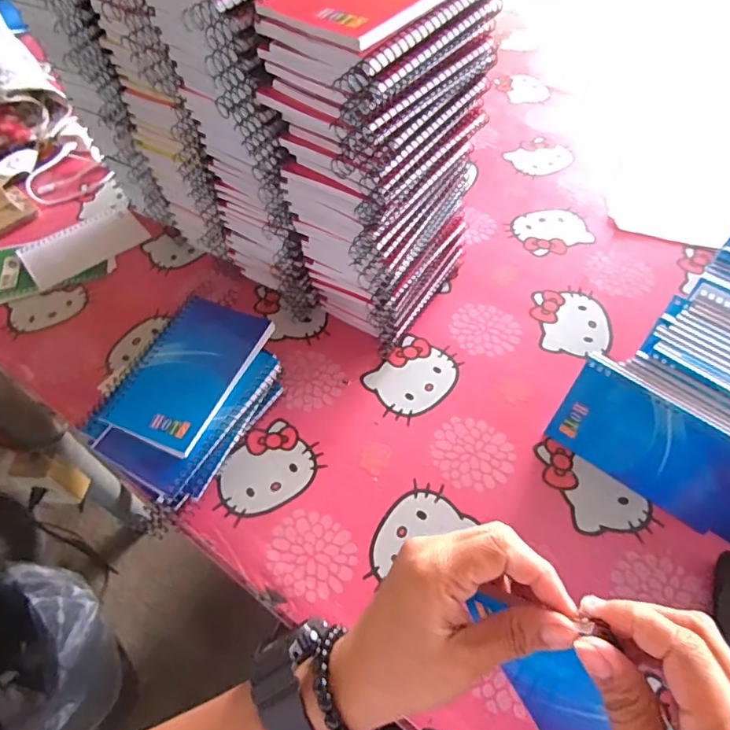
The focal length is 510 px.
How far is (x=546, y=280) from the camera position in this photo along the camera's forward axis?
0.528 metres

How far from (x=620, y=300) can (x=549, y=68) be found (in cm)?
48.0

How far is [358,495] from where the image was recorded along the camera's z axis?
41.4 cm

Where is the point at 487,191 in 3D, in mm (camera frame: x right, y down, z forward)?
(147, -209, 607)

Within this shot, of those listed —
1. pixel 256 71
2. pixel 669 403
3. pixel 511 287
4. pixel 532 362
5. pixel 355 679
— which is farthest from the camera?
pixel 511 287

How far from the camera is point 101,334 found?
1.697 feet

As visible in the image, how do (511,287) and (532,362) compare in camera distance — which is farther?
(511,287)

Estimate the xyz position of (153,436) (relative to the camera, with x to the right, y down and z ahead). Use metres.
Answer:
(-0.155, 0.052, 0.380)

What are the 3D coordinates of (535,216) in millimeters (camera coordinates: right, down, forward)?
(197, -171, 584)

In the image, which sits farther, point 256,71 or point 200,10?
point 256,71

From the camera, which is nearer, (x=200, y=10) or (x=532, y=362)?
(x=200, y=10)

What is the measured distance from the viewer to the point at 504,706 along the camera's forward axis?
13.08 inches

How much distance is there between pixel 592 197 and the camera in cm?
59.7

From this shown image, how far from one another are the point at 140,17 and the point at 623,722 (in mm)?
476

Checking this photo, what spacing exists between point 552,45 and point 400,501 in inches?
32.12

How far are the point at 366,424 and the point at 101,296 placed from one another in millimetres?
326

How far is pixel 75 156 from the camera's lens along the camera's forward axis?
0.679 metres

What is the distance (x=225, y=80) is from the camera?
0.314m

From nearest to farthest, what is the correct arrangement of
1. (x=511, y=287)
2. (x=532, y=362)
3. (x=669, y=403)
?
(x=669, y=403)
(x=532, y=362)
(x=511, y=287)

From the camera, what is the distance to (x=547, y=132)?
67.9cm

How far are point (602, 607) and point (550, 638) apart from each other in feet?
0.088

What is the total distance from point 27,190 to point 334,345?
18.31 inches

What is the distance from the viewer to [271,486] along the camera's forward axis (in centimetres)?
42.2
